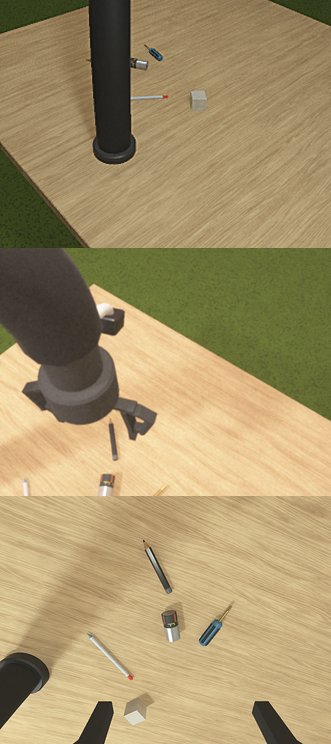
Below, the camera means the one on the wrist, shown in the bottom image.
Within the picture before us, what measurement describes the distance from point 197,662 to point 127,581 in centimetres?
20.7

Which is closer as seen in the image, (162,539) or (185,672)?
(162,539)

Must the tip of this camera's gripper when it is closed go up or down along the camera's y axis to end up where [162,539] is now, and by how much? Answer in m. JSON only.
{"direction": "up", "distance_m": 0.181}

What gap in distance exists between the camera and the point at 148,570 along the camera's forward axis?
0.944 ft

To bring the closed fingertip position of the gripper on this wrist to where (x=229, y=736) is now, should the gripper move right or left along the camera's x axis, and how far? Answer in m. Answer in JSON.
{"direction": "right", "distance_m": 0.151}

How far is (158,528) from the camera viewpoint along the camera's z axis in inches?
10.40

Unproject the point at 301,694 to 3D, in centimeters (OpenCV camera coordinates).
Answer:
(30.7, 16.8, 40.0)

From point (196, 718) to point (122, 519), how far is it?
44.0 cm

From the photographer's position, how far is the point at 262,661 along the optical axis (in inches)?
14.26

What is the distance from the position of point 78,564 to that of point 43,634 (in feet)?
0.51

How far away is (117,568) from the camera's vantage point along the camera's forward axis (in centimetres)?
28.6

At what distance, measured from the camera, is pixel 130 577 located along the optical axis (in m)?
0.29

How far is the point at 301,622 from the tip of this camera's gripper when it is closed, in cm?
32.4

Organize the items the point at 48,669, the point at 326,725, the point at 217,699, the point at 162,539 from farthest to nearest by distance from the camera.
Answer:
the point at 326,725 > the point at 217,699 > the point at 48,669 > the point at 162,539

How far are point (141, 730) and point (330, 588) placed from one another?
19.42 inches

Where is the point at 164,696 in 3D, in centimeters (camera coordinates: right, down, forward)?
(-0.3, 17.2, 39.7)

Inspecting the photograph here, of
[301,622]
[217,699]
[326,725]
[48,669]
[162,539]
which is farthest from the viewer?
[326,725]

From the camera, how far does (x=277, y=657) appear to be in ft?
1.18

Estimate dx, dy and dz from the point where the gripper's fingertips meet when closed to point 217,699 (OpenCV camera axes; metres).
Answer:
(0.107, 0.122, 0.284)

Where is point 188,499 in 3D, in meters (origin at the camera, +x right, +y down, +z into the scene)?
(0.032, -0.169, 0.251)

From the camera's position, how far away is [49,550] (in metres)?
0.27

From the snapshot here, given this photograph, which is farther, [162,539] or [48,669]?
[48,669]

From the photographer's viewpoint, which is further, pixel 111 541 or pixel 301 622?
pixel 301 622

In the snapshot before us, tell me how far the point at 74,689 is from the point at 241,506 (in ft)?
1.50

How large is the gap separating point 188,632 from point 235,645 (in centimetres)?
9.8

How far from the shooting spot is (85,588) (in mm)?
299

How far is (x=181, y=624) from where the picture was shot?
32.7 cm
